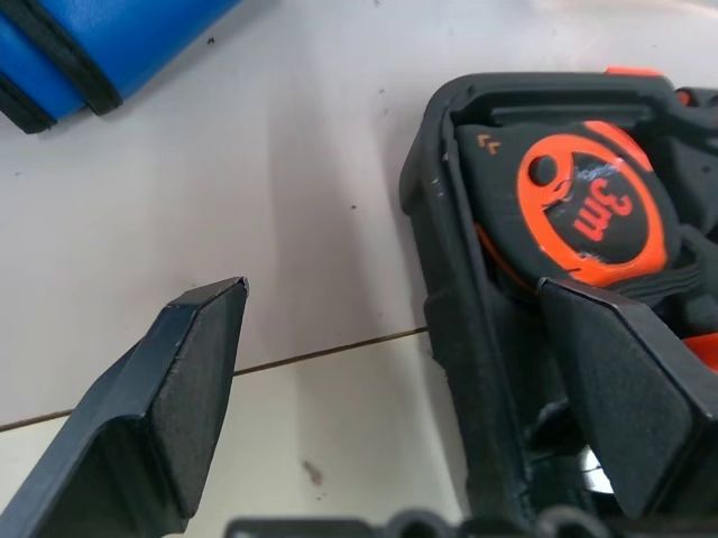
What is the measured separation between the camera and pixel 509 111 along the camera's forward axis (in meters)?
0.127

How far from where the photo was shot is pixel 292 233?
0.127 meters

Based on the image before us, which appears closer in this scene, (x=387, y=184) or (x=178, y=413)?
(x=178, y=413)

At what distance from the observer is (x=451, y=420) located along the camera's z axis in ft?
0.394

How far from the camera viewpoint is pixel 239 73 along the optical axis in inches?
5.48

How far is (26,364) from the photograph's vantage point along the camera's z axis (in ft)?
0.333

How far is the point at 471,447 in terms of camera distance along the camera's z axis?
0.103 meters

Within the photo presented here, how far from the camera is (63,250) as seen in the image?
0.111 meters

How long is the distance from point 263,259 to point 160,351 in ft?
0.190

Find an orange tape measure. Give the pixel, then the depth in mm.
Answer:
(583, 206), 120 mm

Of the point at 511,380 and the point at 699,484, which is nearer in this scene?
the point at 699,484

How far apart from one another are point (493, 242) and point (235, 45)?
0.103 metres

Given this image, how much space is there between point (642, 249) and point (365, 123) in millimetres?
89

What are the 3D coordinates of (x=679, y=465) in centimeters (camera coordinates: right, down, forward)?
(4.5, 2.7, 6.2)

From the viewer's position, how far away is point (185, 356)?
0.066m

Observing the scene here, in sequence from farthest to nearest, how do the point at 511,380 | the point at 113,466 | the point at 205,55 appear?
the point at 205,55, the point at 511,380, the point at 113,466

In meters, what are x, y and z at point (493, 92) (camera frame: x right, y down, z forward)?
(0.036, -0.048, 0.120)

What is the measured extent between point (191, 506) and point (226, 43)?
0.132 metres
